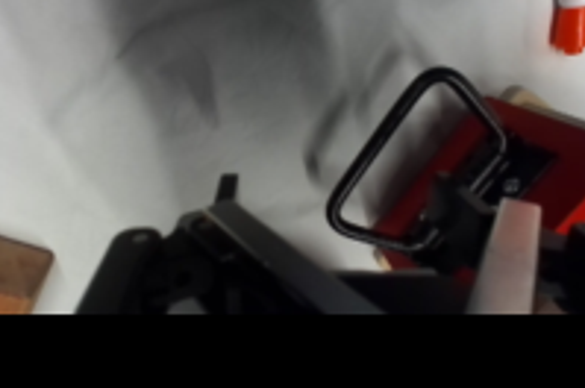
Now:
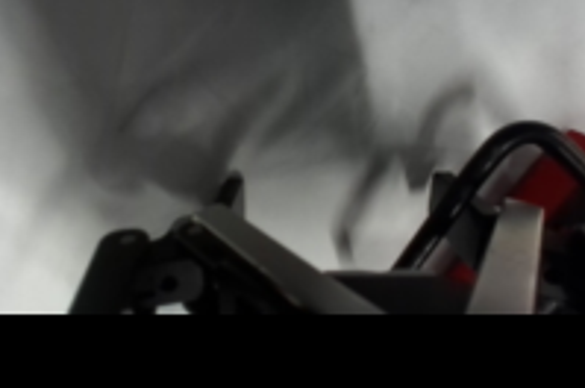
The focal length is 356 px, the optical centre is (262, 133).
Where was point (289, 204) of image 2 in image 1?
[269, 132]
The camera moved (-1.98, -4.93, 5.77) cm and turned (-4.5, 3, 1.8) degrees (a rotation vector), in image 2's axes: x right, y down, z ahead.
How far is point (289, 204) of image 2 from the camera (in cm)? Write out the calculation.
In image 1: (269, 132)
Lens distortion: small
Without the rotation = (269, 132) rotated by (4.5, -3, -1.8) degrees = (250, 104)
Disparity in y = 104 − 204 = -100 px
Pixels from centre = 104 − 133 = -29 px
Depth = (focal length × move down − pixels from centre × move ahead) ÷ disparity = (356 × (-4.93) − (-29) × 5.77) ÷ (-100) = (-1755.08 − (-167.33)) ÷ (-100) = -1587.75 ÷ (-100) = 15.9 cm
